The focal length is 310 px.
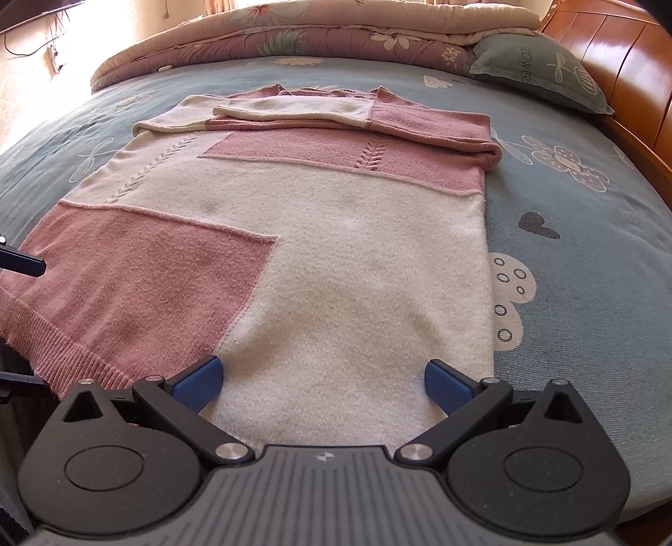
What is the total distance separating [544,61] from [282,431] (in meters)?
0.960

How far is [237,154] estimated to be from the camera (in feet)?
0.935

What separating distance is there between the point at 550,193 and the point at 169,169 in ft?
1.309

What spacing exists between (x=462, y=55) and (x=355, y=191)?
0.825 meters

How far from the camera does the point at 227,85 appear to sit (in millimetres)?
532

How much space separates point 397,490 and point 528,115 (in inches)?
28.00

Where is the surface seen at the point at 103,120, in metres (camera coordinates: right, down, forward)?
(-0.488, -0.370, 0.483)

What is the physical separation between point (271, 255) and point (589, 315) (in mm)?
226

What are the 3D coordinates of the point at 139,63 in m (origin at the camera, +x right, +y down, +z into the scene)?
(-0.791, -0.957, 0.888)

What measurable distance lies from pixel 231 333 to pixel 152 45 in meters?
1.405

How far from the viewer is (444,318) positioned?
0.165 metres

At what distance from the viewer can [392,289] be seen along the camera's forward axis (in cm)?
17.8

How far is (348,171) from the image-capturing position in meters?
0.260

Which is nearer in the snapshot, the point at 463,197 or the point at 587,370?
the point at 587,370

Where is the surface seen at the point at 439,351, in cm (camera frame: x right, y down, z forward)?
(5.9, 3.2, 15.2)

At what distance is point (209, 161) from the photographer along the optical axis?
27.9 cm

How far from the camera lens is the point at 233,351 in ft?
0.500

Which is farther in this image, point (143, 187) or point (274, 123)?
point (274, 123)

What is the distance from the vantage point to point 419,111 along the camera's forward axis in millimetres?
369

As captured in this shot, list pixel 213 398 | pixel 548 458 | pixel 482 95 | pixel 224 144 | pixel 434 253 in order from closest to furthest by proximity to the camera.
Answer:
pixel 548 458, pixel 213 398, pixel 434 253, pixel 224 144, pixel 482 95

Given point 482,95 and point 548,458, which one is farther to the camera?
point 482,95

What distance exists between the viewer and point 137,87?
0.671m

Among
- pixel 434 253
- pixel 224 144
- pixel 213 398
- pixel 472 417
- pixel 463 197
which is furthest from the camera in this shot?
pixel 224 144
